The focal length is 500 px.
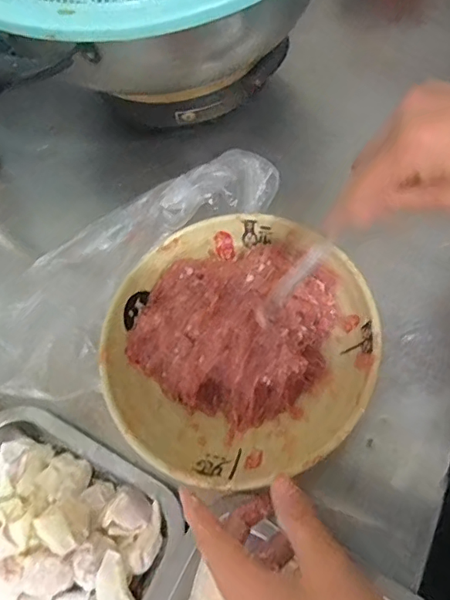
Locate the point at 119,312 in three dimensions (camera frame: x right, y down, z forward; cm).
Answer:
(-7.8, 0.7, 39.2)

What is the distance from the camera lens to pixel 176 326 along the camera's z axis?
0.386 m

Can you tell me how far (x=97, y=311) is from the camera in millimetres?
415

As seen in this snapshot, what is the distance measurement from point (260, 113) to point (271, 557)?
1.328 ft

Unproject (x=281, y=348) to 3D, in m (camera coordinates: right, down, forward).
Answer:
(0.043, 0.033, 0.378)

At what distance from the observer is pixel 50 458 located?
0.407 meters

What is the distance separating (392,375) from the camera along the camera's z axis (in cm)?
40.4

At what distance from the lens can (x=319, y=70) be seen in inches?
21.41

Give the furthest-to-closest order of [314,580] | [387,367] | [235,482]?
[387,367]
[235,482]
[314,580]

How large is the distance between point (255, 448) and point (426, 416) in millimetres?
132

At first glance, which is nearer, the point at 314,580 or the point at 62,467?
the point at 314,580

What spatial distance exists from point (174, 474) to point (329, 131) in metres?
0.369

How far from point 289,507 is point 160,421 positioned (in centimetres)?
11.2

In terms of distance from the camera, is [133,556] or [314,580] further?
[133,556]

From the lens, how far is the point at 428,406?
0.387m

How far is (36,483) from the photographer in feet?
1.302

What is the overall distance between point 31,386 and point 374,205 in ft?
0.881

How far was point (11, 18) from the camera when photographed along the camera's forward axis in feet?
1.120

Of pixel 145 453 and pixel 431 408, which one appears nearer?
pixel 145 453

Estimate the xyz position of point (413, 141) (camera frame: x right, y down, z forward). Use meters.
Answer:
(0.097, -0.081, 0.239)

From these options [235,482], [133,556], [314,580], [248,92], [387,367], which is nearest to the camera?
[314,580]

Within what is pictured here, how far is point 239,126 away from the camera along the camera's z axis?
20.25 inches

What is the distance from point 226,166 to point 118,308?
149 mm
